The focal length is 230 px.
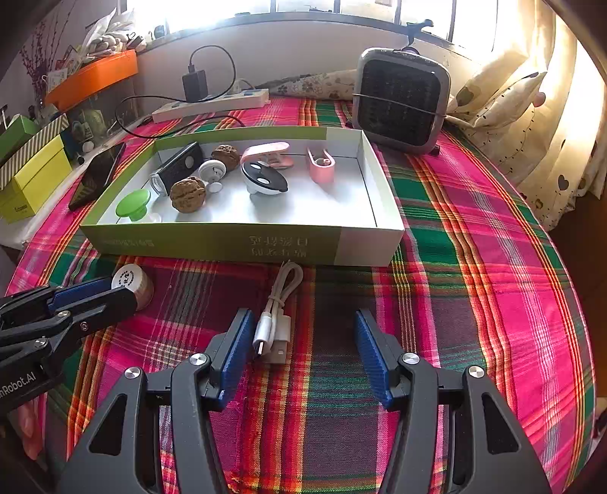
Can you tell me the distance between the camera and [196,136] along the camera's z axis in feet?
0.70

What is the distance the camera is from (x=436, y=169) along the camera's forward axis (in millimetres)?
244

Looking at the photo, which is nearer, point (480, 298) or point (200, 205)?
point (480, 298)

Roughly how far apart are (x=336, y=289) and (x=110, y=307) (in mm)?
134

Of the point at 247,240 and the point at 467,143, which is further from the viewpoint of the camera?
the point at 467,143

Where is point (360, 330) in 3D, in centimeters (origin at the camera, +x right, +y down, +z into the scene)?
(2.8, 3.6, 10.5)

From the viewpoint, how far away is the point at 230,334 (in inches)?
3.63

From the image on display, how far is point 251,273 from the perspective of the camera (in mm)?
145

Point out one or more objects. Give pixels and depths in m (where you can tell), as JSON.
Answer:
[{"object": "bundled white USB cable", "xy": [274, 317]}, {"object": "shallow green-and-white cardboard box", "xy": [243, 238], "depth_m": 0.129}]

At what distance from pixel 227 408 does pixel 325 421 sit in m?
0.05

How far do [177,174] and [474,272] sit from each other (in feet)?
0.92

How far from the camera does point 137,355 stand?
10.5 centimetres

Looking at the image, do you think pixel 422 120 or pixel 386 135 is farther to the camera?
pixel 386 135

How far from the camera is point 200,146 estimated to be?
22.3cm

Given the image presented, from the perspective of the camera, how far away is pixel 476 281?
5.59 inches

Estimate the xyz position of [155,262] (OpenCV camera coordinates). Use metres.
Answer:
(-0.108, 0.005, 0.148)

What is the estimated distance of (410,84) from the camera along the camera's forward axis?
0.19 meters

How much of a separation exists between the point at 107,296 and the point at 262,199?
139mm
